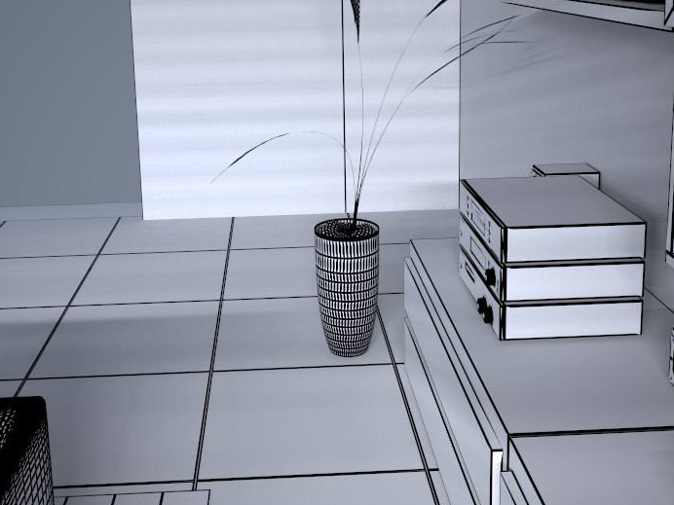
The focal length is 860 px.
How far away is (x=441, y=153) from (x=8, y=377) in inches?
97.5

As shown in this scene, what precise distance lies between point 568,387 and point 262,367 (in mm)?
1313

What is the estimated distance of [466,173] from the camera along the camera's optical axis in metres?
4.39

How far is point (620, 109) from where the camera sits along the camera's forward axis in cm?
239

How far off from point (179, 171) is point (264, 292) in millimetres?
1178

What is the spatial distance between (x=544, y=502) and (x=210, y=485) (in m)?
1.08

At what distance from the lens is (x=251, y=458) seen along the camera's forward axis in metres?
2.43

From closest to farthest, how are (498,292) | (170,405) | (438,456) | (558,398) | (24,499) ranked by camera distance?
(24,499)
(558,398)
(498,292)
(438,456)
(170,405)

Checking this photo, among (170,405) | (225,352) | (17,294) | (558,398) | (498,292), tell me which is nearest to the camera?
(558,398)

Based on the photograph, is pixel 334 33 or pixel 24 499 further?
pixel 334 33

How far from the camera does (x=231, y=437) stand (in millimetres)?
2531

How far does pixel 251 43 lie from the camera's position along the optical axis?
167 inches

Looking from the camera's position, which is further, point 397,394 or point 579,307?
point 397,394

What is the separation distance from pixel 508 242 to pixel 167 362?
1452mm

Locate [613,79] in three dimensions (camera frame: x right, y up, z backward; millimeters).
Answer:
(785, 490, -2421)

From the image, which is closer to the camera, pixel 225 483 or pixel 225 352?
pixel 225 483

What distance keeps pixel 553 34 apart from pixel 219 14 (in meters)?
1.91

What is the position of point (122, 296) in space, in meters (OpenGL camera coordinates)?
(-0.87, -0.18, -3.52)

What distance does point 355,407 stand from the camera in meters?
2.68

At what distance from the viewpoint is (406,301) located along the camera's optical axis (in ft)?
8.90

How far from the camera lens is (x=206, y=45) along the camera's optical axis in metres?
4.22

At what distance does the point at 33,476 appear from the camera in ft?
5.05

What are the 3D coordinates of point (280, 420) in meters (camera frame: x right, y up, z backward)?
(-0.17, -0.48, -2.61)
